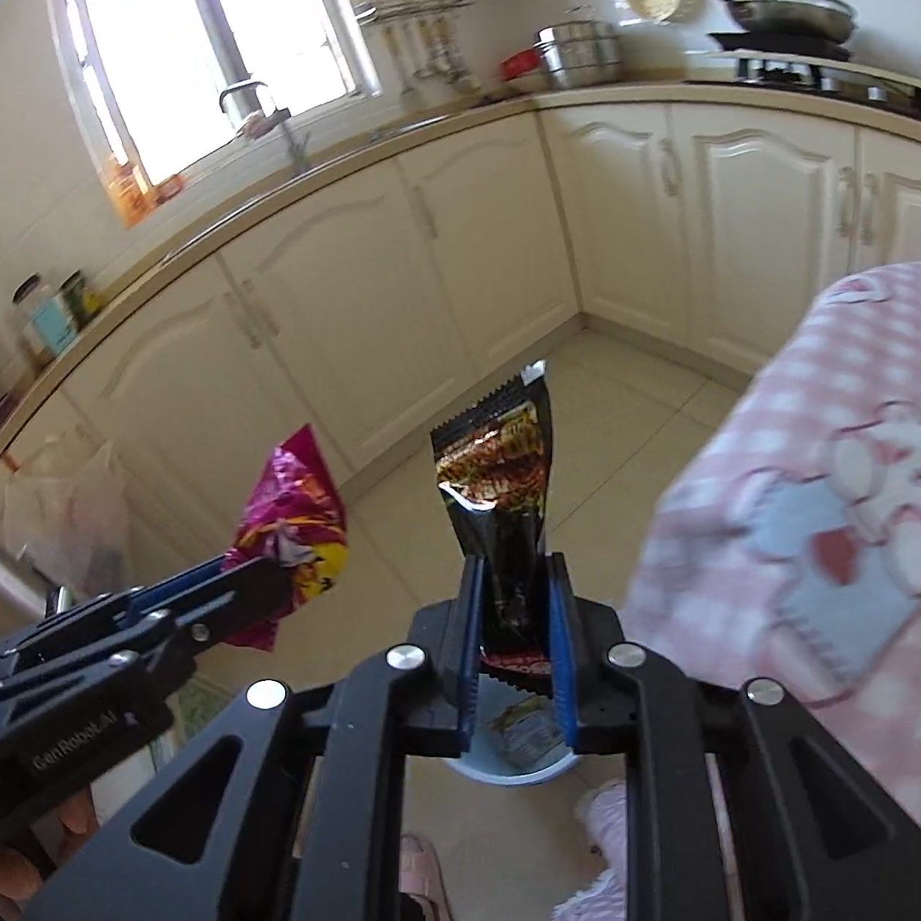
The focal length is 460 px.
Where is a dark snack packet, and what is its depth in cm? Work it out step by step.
Position in the image: (495, 452)
Opposite edges: (491, 393), (491, 675)
Size in pixels = 675 − 393 = 282 px
Actual size ≈ 8.1 cm
Depth = focal length × actual size ÷ size in pixels = 460 × 8.1 ÷ 282 = 13.2 cm
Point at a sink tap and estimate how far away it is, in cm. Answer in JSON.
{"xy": [281, 115], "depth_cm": 90.6}
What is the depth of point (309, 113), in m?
1.099
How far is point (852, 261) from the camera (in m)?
0.630
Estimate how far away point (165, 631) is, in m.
0.087
